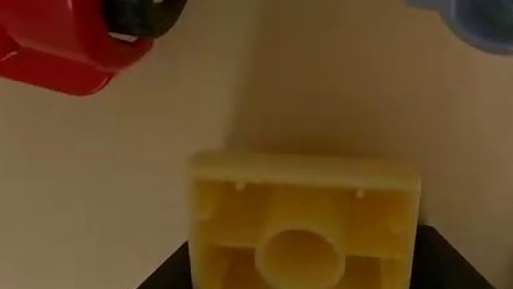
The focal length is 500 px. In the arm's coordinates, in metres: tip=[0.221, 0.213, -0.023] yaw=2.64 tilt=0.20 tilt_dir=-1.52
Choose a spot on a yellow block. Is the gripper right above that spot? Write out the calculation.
Yellow block: at (303, 270)
Where the gripper would land: (313, 257)
Gap right in the image ≈ 0.000 m
Gap up in the image ≈ 0.010 m, ignoring height (the point only appears below the landing spot because of the viewpoint)
Image right, in the arm's axes = (cos(yaw), sin(yaw)) = (cos(2.64), sin(2.64)) = (-0.877, 0.481)
Image up, in the arm's axes = (-sin(yaw), cos(yaw)) = (-0.481, -0.877)
Move = gap right · image right + gap up · image up = 0.000 · (-0.877, 0.481) + 0.010 · (-0.481, -0.877) = (-0.005, -0.009) m
New position = tip + move = (0.221, 0.213) + (-0.005, -0.009) = (0.216, 0.204) m
Length of the move = √((-0.005)² + (-0.009)²) = 0.010 m
Lined up (within 0.02 m)? 0.010 < 0.02, so yes
